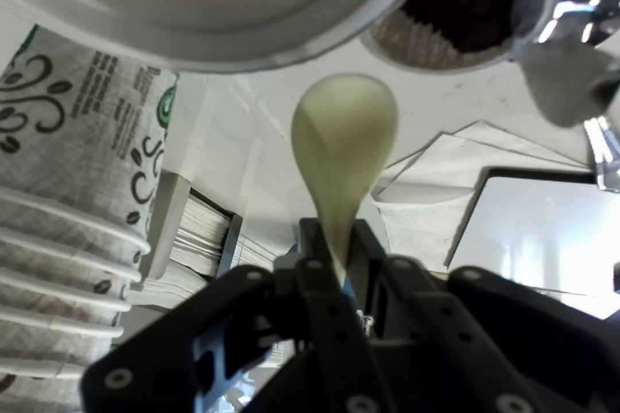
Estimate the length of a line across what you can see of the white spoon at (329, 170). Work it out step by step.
True size ≈ 3.2 cm
Endpoints: (293, 157), (373, 186)
Size in the image = √((373 − 293)² + (186 − 157)²) = 85 px
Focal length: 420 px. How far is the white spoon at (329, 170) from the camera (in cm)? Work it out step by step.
Depth = focal length × true size / size in the image = 420 × 3.2 / 85 = 15.8 cm
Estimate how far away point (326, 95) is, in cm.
15.3
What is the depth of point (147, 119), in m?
0.175
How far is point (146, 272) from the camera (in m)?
0.407
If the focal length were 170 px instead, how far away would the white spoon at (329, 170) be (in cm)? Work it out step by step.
Depth = focal length × true size / size in the image = 170 × 3.2 / 85 = 6.4 cm
